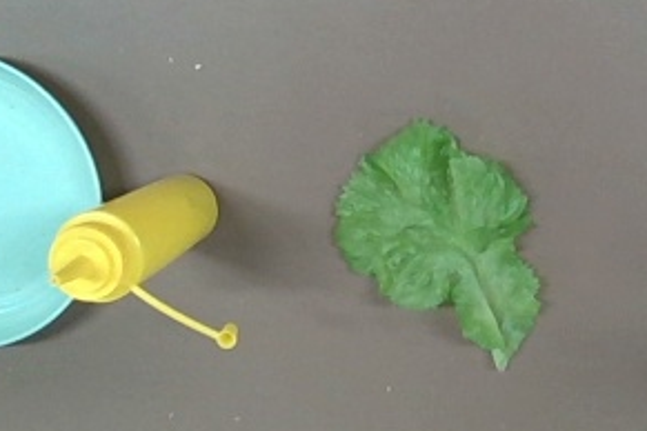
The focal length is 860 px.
Q: If the robot picked up the leaf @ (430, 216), which horizontal direction would it need to carry it to reach the yellow squeeze bottle?
A: left
Q: In this gripper camera view, is the leaf too wide to fit between fingers that open to 81 millimeters? Write 1 for yes and 0 for no.
A: 1
